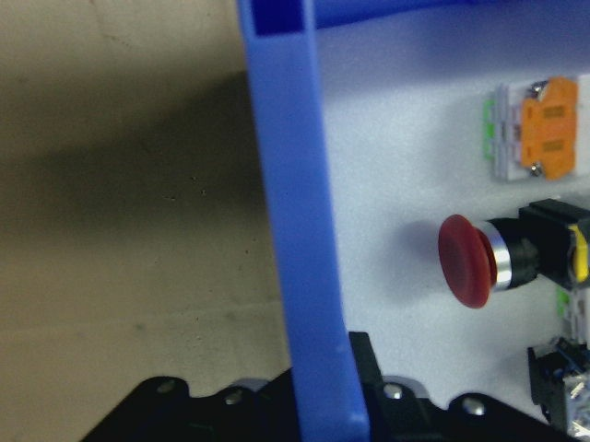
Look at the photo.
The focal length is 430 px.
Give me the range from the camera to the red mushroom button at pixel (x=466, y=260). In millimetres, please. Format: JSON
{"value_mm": 195}

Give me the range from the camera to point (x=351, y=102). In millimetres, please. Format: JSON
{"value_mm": 207}

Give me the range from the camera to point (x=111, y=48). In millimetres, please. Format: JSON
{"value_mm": 218}

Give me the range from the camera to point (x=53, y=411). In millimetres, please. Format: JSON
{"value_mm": 278}

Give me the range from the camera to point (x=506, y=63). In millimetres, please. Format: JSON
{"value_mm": 200}

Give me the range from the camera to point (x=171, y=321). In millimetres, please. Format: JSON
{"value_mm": 261}

